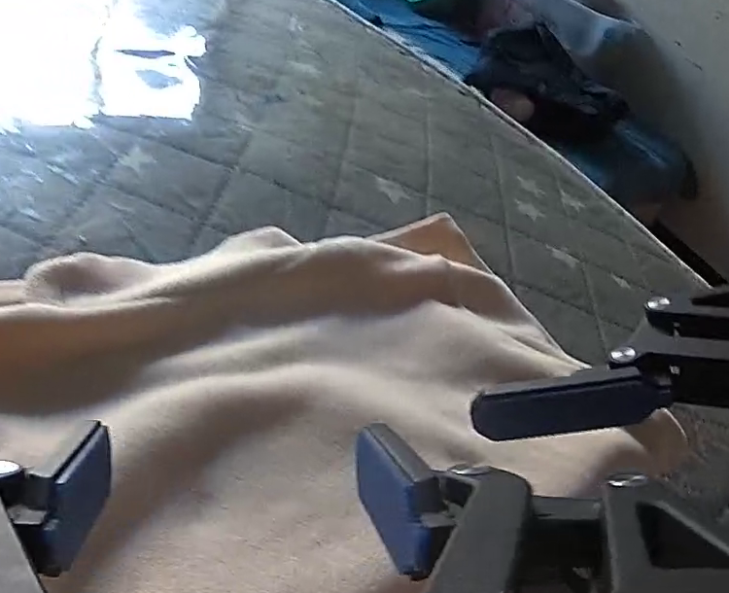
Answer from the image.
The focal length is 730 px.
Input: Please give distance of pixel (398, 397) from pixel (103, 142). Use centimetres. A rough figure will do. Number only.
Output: 21
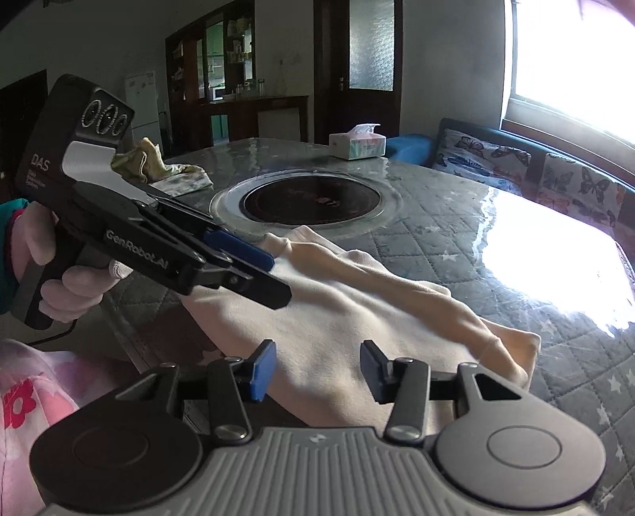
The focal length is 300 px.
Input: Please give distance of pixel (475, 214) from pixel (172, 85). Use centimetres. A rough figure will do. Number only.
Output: 499
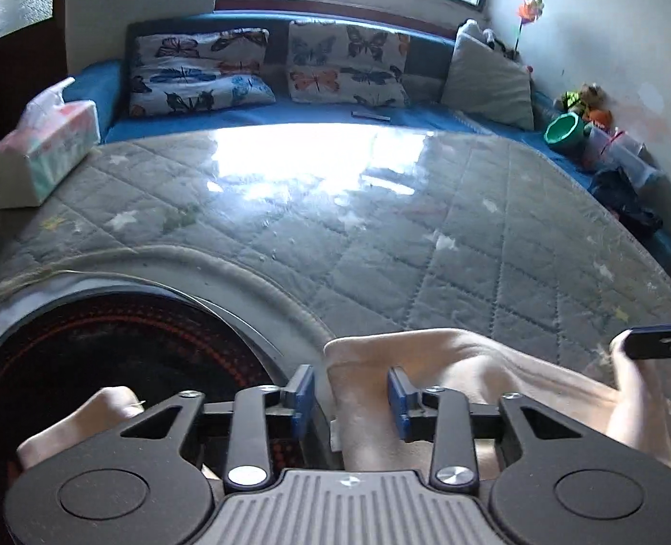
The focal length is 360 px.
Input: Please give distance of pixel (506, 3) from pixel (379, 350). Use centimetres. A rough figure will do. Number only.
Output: 318
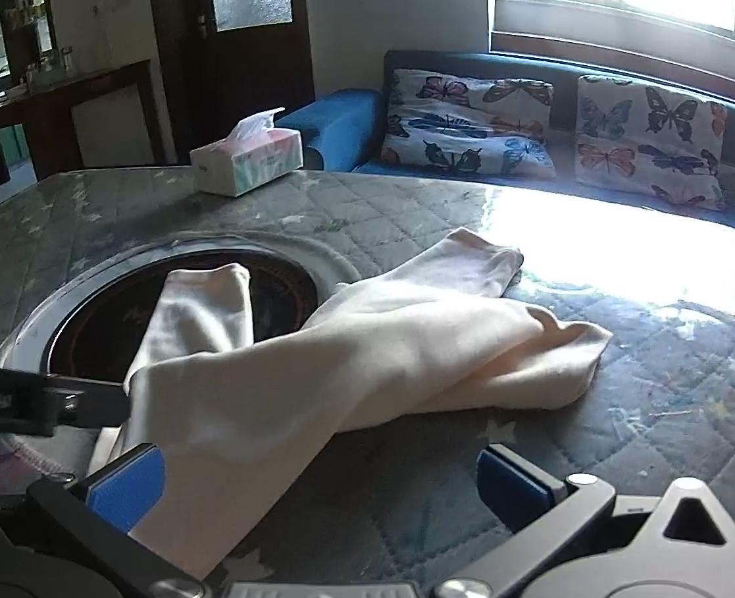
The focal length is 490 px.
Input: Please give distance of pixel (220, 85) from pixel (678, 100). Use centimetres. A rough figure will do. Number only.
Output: 221
